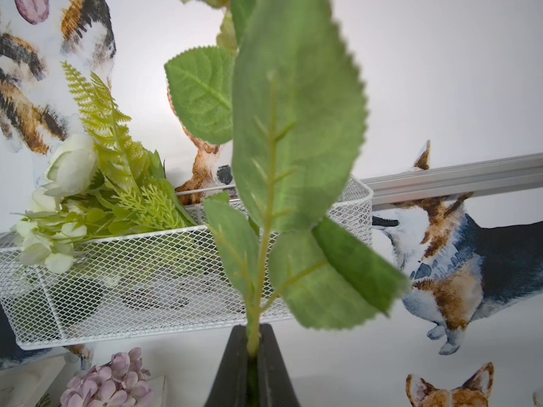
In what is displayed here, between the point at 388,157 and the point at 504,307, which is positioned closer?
the point at 388,157

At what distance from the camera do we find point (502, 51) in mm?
327

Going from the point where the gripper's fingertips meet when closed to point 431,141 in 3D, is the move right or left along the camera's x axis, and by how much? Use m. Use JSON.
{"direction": "right", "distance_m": 0.228}

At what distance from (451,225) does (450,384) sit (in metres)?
0.272

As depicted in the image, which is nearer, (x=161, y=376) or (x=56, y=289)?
(x=56, y=289)

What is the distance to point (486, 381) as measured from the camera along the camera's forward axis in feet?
1.397

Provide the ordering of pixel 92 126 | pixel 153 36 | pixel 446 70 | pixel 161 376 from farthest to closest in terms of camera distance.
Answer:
pixel 161 376 > pixel 446 70 > pixel 153 36 > pixel 92 126

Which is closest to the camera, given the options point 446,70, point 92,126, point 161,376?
point 92,126

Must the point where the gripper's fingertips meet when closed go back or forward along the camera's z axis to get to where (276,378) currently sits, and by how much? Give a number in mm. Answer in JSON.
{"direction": "back", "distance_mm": 28}

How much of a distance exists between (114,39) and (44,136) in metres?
0.175

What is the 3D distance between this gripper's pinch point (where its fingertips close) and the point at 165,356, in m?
0.393

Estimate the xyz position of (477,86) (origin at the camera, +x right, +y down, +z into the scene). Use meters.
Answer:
(0.276, -0.146, 0.334)

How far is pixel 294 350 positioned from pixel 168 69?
0.431 metres

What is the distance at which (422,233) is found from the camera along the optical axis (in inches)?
14.55

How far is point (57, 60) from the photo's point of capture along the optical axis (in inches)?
11.85

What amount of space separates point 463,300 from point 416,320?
0.257ft

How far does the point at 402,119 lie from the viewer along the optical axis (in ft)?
1.108

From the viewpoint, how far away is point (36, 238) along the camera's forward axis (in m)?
0.167

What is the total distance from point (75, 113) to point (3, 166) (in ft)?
0.470

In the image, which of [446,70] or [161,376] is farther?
[161,376]

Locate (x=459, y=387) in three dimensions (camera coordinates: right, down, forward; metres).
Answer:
(0.326, 0.300, 0.425)

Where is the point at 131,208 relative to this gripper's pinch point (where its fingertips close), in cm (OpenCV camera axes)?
(-12.4, -4.8, 10.3)

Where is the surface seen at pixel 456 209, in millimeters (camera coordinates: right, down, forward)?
(275, 8, 365)

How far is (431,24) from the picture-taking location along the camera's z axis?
31.6 cm

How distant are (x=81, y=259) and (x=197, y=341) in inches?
10.09

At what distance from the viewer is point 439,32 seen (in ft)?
1.046

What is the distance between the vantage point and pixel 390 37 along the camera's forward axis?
1.039 ft
